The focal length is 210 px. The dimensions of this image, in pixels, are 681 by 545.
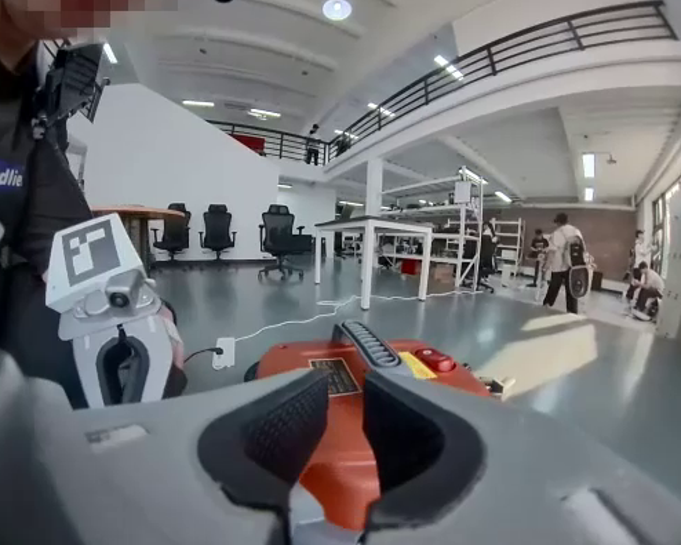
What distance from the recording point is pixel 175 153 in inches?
108.32

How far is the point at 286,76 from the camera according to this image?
4869mm

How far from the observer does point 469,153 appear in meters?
3.143

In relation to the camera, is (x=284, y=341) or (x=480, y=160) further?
(x=480, y=160)

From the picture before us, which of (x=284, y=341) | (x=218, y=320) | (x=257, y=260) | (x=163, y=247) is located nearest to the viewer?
(x=284, y=341)

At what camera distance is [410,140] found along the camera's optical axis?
2916mm

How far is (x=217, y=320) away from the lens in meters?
1.255

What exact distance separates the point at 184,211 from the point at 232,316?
9.363 ft

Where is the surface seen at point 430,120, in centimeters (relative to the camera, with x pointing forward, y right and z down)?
(251.5, 134.5, -226.9)

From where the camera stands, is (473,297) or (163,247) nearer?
(473,297)

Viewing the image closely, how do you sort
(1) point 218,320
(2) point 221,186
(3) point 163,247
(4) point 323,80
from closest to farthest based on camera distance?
(1) point 218,320 → (3) point 163,247 → (2) point 221,186 → (4) point 323,80

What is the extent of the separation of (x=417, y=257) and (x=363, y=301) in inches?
75.29

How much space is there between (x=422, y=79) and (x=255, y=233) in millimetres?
4163

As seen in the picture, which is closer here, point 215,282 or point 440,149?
point 215,282

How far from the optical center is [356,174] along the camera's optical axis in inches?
215.74

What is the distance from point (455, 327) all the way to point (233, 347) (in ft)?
4.480

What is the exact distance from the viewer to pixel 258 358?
88.1 cm

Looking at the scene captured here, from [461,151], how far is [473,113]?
1.226 m

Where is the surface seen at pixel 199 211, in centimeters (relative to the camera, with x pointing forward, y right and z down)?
(321.4, -252.3, -106.1)

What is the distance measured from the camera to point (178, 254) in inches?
124.07

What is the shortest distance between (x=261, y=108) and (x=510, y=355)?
9048mm

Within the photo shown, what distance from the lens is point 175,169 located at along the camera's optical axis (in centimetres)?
281.3

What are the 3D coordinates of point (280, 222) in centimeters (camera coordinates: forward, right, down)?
(299.7, -90.2, -74.0)
